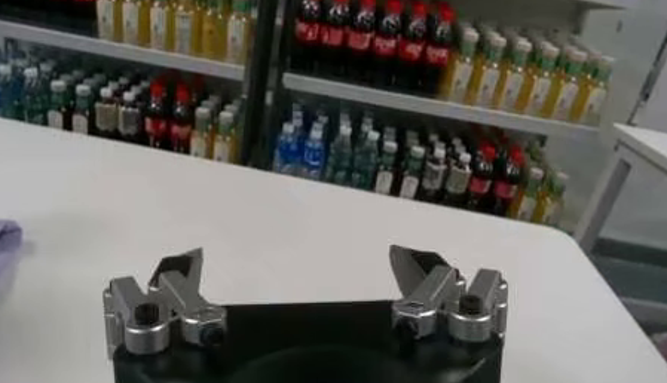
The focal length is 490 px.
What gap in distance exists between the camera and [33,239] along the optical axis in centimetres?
41.0

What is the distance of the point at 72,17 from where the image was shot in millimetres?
1337

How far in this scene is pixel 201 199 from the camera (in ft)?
1.71

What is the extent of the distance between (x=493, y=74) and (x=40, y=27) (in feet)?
4.10

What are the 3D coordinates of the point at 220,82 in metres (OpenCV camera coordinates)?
(-0.368, -0.354, 1.580)

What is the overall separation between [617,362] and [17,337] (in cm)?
46.0

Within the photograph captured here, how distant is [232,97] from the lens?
5.123 feet

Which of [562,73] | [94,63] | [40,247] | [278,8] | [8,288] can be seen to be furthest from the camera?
[94,63]

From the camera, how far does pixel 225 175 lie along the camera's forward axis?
22.74 inches

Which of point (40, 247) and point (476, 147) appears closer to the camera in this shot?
point (40, 247)

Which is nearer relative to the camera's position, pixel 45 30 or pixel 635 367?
pixel 635 367

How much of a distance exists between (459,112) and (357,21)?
37.2 cm

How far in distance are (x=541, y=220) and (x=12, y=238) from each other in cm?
142.0

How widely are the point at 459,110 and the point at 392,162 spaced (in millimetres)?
235

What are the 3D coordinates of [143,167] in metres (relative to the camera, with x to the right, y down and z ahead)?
(-0.221, -0.028, 0.559)

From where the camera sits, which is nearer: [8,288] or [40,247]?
[8,288]

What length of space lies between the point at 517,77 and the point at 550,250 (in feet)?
2.96

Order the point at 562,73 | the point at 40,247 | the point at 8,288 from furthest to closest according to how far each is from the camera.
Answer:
the point at 562,73 > the point at 40,247 > the point at 8,288

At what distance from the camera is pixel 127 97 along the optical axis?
1408 mm

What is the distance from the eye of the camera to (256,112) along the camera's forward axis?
1.32 m

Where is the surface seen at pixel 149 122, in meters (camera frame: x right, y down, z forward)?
(-0.542, -0.203, 1.418)

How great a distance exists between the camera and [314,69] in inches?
54.02

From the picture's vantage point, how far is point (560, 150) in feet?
5.48
